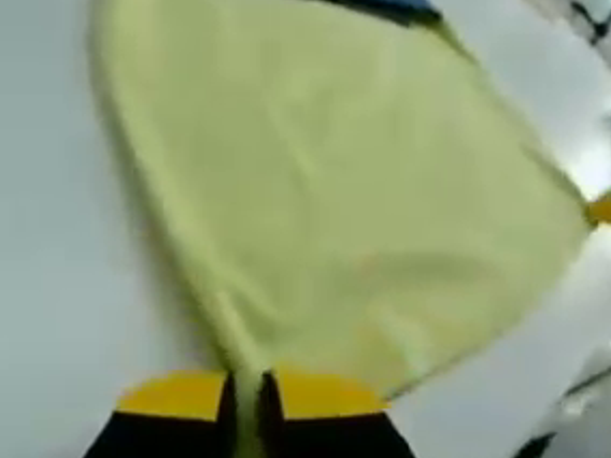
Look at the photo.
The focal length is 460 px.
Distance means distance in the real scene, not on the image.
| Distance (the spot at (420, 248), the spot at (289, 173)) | 72 mm. |
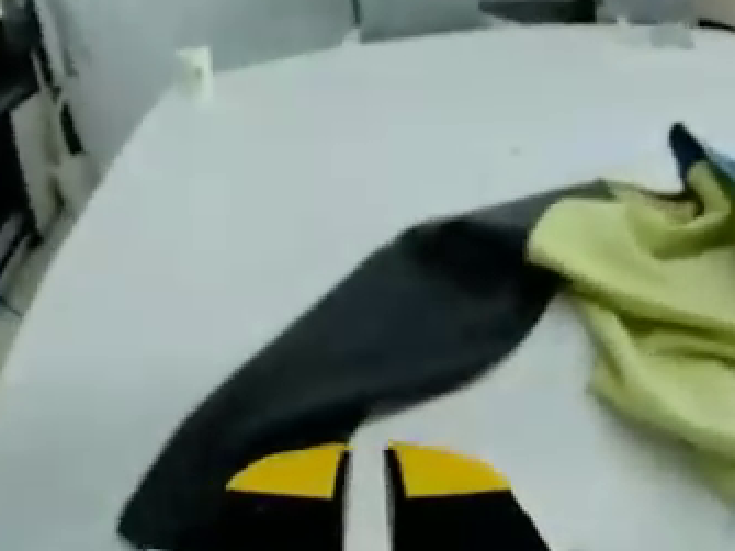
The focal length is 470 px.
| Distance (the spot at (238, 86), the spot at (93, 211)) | 414 mm. |
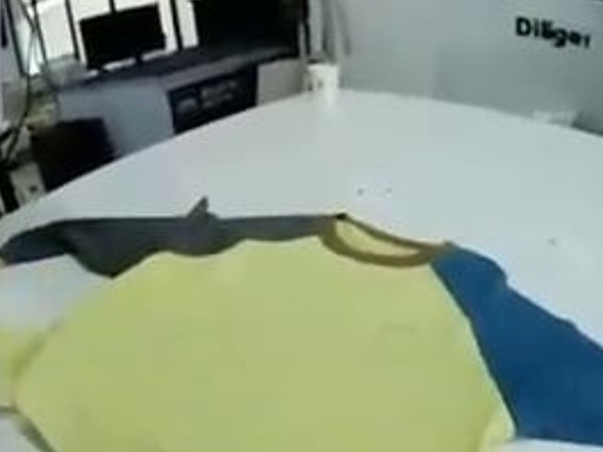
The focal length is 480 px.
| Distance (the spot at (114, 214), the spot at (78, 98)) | 2445 mm. |
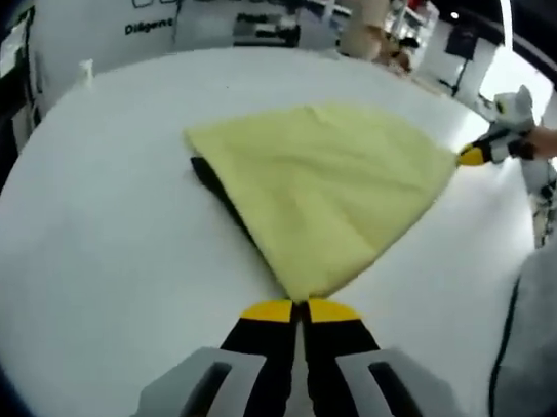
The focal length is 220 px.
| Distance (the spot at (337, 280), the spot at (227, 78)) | 458 mm. |
